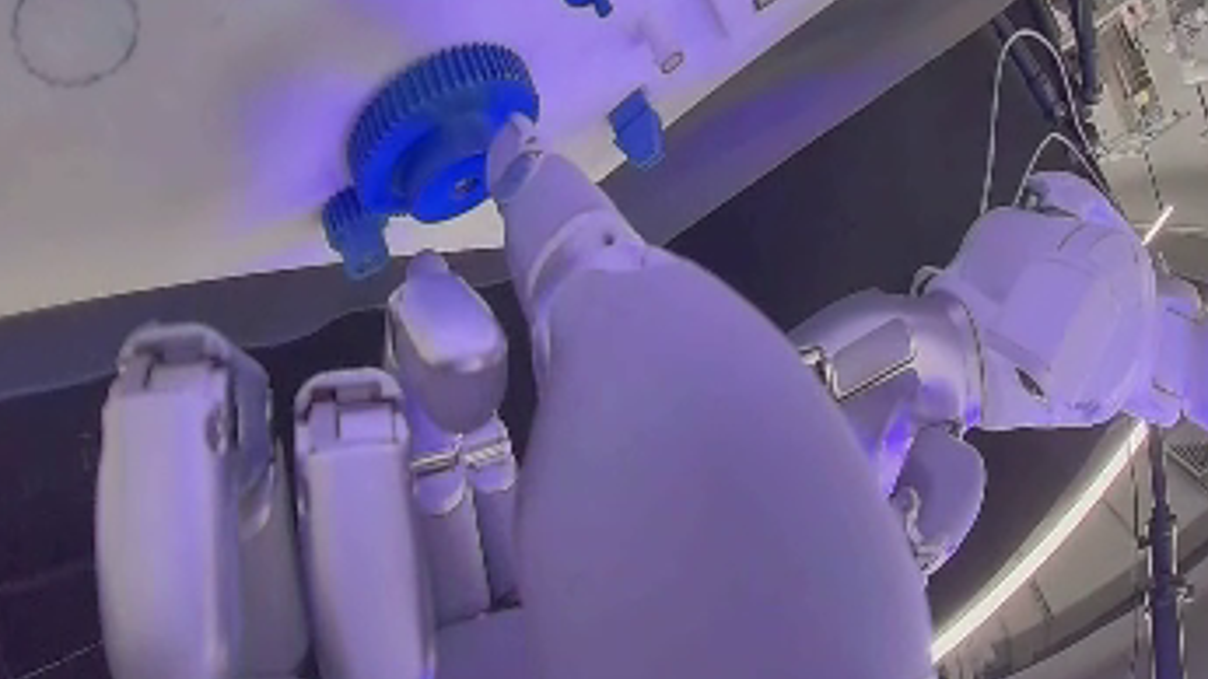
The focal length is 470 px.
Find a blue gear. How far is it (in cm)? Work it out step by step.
Position in the image: (421, 141)
Edge pixels: (387, 213), (491, 47)
Apparent size = sqrt((491 - 387)^2 + (213 - 47)^2) = 196 px
Physical size ≈ 5.1 cm
Distance = focal length * physical size / apparent size = 470 * 5.1 / 196 = 12.2 cm
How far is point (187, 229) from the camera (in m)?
0.11
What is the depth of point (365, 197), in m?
0.13
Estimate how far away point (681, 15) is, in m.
0.16
